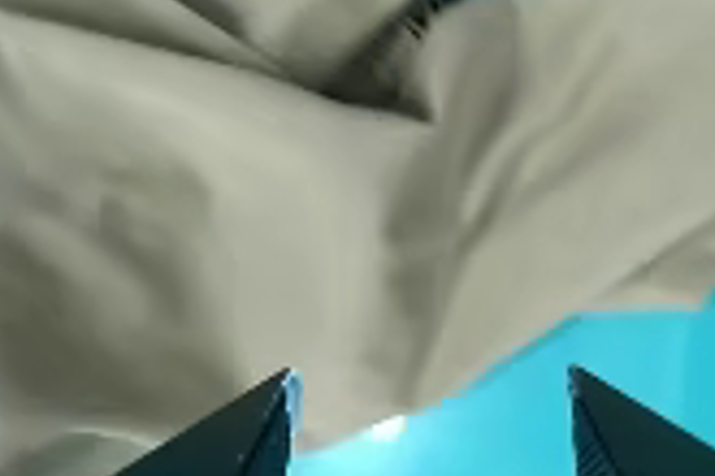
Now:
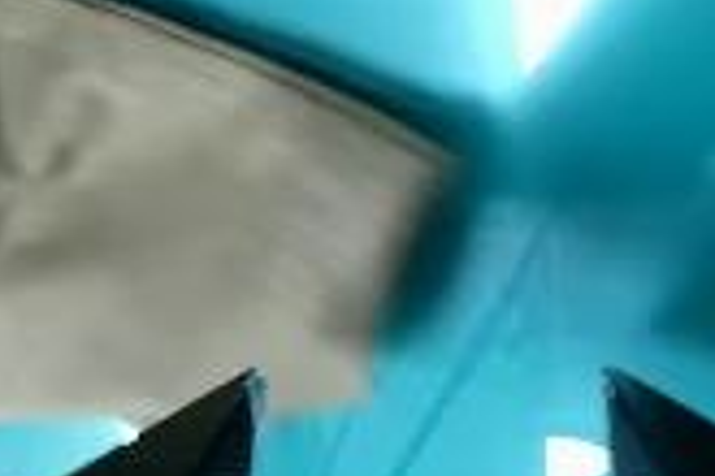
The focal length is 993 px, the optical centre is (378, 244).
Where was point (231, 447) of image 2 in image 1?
on the gripper
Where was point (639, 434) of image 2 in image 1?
on the gripper
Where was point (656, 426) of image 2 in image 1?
on the gripper
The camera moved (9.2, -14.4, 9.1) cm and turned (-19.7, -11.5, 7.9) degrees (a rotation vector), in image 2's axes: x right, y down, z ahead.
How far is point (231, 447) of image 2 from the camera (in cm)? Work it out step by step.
Match in image 1: it moves with the camera, so can't triangulate
Depth by eye ≈ 14.8 cm
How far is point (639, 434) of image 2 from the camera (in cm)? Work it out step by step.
Match in image 1: it moves with the camera, so can't triangulate
Depth by eye ≈ 14.2 cm
